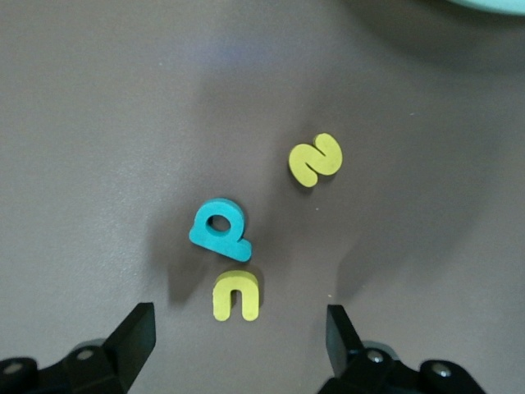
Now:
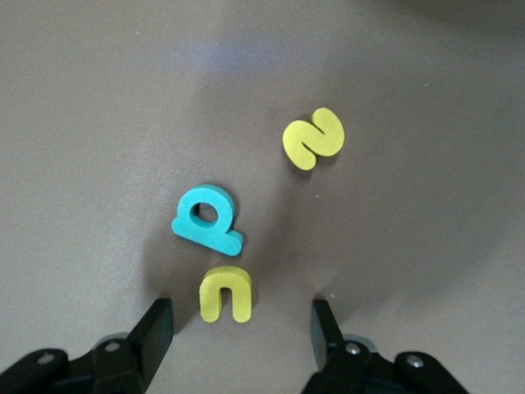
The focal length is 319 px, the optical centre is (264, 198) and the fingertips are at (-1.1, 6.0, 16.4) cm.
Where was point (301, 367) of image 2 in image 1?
[301, 360]
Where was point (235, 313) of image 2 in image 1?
[244, 312]
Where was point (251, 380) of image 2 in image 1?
[257, 372]
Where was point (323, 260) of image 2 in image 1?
[324, 265]
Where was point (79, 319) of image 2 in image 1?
[93, 318]
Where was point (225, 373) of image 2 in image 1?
[233, 366]
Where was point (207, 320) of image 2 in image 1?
[218, 319]
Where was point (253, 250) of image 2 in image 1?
[260, 256]
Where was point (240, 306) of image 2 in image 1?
[249, 306]
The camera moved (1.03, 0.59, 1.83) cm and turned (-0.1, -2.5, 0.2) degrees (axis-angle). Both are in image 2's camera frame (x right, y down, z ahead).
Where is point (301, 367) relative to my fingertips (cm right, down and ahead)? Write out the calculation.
Same point in image 1: (301, 360)
Lens distortion: small
With the camera's turn undone = (301, 360) rotated by (0.1, 2.5, -0.2) degrees = (316, 360)
Disparity in x = 316 - 301 = 15 px
Pixels from centre = 316 - 264 = 52 px
Depth = (focal length · move right - pixels from centre · move ahead) / disparity = (319 · 1.03 - 52 · 1.83) / 15 = (328.57 - 95.16) / 15 = 233.41 / 15 = 15.6 cm
Right of the camera = (x - centre x) · depth / focal length = (301 - 264) · 15.6 / 319 = 1.8 cm
Down from the camera = (y - centre y) · depth / focal length = (367 - 198) · 15.6 / 319 = 8.3 cm
From the fingertips = (right, down, depth) - fingertips = (1.8, 8.3, 15.6) - (-1.1, 6.0, 16.4) = (2.9, 2.3, -0.8) cm
If I closed now, would that point be between the fingertips? no
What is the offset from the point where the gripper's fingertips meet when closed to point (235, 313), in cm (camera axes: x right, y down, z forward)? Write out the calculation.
Same point in image 1: (244, 312)
Lens distortion: small
With the camera's turn undone = (244, 312) rotated by (0.1, 2.5, -0.2) degrees = (258, 311)
Disparity in x = 258 - 235 = 23 px
Pixels from centre = 258 - 264 = -6 px
Depth = (focal length · move right - pixels from centre · move ahead) / disparity = (319 · 1.03 - (-6) · 1.83) / 23 = (328.57 - (-10.98)) / 23 = 339.55 / 23 = 14.8 cm
Right of the camera = (x - centre x) · depth / focal length = (235 - 264) · 14.8 / 319 = -1.3 cm
Down from the camera = (y - centre y) · depth / focal length = (313 - 198) · 14.8 / 319 = 5.3 cm
From the fingertips = (right, down, depth) - fingertips = (-1.3, 5.3, 14.8) - (-1.1, 6.0, 16.4) = (-0.2, -0.7, -1.6) cm
If I closed now, would that point be between the fingertips? yes
